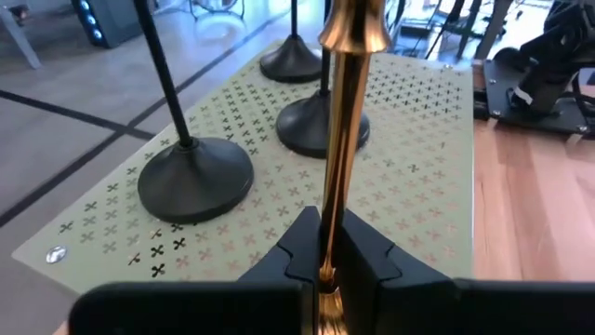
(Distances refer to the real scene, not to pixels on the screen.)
The distance separating the spot at pixel (261, 134) and the spot at pixel (301, 250) is roughly 0.16 m.
Seen from the camera, the spot at pixel (187, 99) lies at a depth of 2.12 m.
In camera coordinates, the spot at pixel (311, 130) has a depth of 0.21 m.
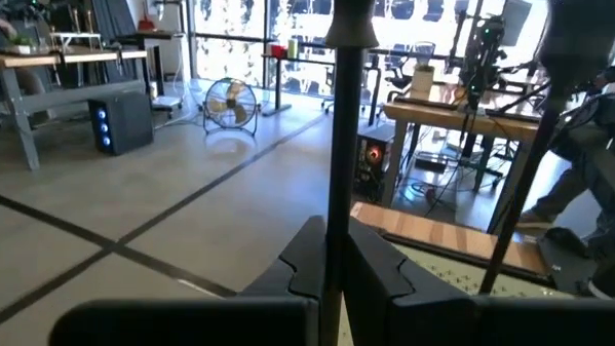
The distance separating the spot at pixel (562, 148) and the spot at pixel (327, 188) is roughly 2.09 m.
Seen from the camera, the spot at pixel (66, 241) lies at a depth of 1.80 m.
In camera coordinates, the spot at pixel (155, 166) has a depth of 2.80 m.
